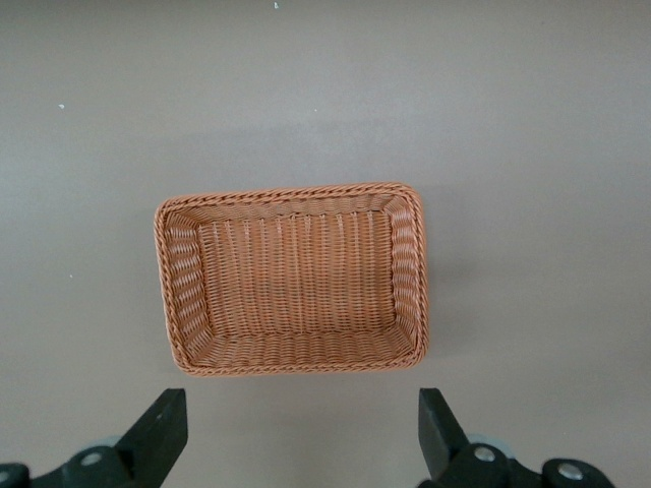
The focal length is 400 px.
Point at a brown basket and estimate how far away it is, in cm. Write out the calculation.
Position in the image: (295, 280)
Edges: (161, 290), (425, 273)
Apparent size = √((425 − 161)² + (290 − 273)²) = 265 px
Actual size ≈ 34.1 cm
Distance = focal length × actual size ÷ apparent size = 400 × 34.1 ÷ 265 = 51.5 cm
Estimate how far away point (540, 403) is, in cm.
58.1
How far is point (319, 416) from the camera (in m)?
0.599
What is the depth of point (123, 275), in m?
0.581
